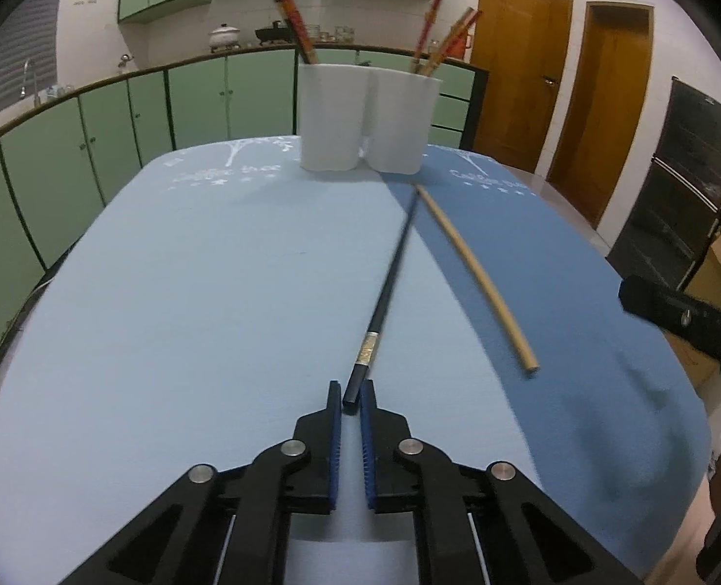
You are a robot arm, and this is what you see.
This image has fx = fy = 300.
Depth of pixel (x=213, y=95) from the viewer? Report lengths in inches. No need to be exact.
59

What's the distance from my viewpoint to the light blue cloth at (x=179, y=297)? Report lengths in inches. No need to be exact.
6

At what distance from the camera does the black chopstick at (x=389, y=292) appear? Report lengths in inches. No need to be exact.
7

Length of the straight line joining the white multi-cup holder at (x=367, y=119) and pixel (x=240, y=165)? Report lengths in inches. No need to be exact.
6

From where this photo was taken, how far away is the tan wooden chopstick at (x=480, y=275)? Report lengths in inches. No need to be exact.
8

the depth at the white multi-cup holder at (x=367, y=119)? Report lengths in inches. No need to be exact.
11

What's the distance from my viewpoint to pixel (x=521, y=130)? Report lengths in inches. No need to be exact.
84

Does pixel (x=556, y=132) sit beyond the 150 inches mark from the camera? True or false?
false

